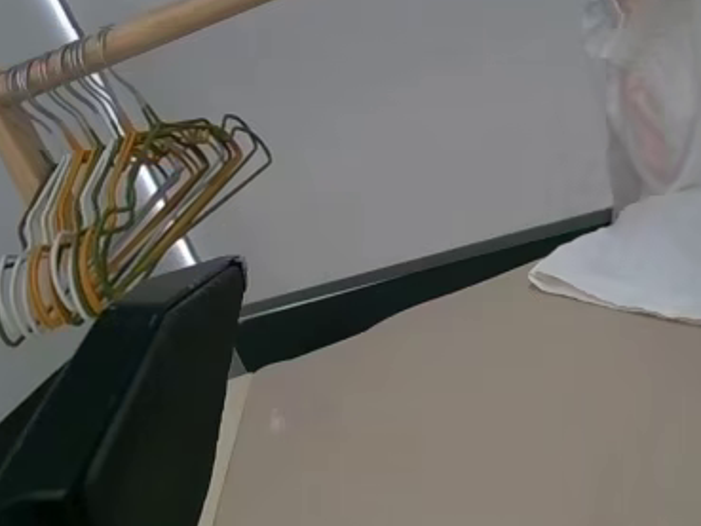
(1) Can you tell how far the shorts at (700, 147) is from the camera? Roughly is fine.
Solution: It's 52 centimetres away.
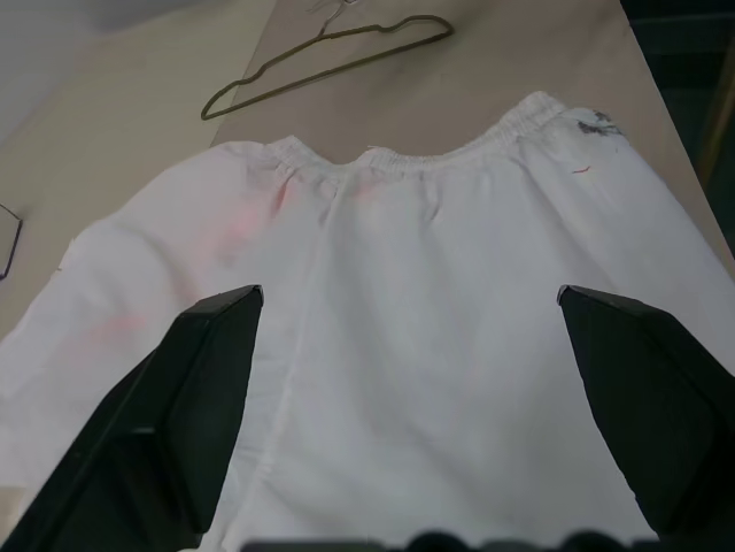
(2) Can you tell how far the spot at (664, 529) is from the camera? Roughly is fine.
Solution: It's 7 centimetres away.
